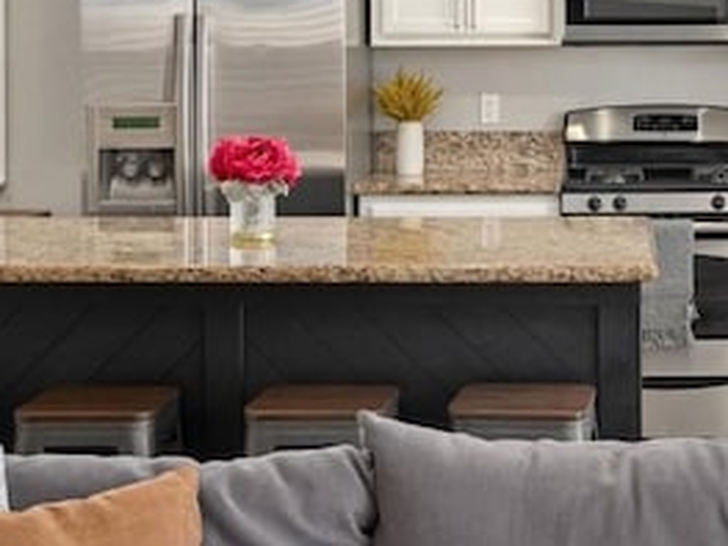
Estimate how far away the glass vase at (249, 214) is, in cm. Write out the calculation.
Edges: (248, 184), (248, 247)
Physical span: about 15.4 cm
Apparent span = 247 - 184 = 63 px
Focal length: about 1620 px
Depth = focal length * physical span / apparent span = 1620 * 15.4 / 63 = 396.0 cm
